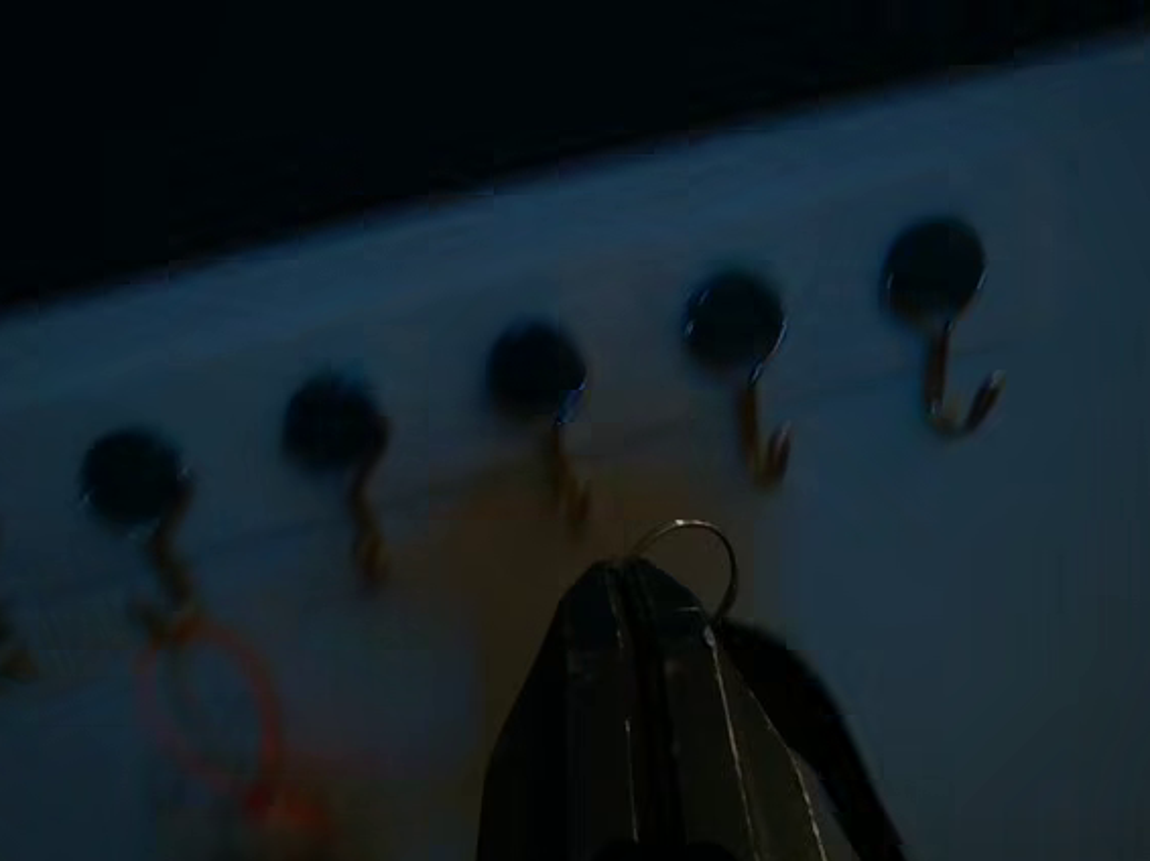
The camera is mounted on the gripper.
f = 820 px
- If the arm on the image's left takes whichever of the two is further left, which does it take, the wall hook or the black round knob?
- The black round knob
- Moving the black round knob away from the photo's centre by pushing: which side is the pusher on, right or left?
- Right
- From which side should air be blown at the wall hook to move it toward the photo's middle, right or left?
- Right
